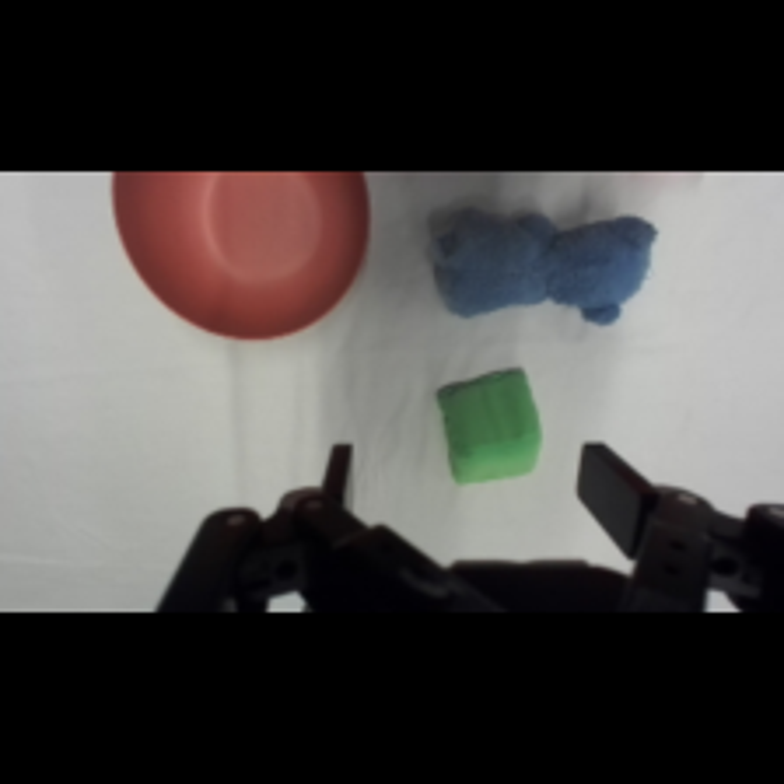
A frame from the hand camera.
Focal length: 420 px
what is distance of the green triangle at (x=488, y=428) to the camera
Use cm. around 37.0 cm
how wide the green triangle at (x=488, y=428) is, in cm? around 8.3 cm
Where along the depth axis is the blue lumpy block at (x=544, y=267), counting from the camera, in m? around 0.313 m
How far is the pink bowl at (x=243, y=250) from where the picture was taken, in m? around 0.356 m
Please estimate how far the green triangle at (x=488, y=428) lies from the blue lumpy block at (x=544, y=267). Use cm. around 13.9 cm
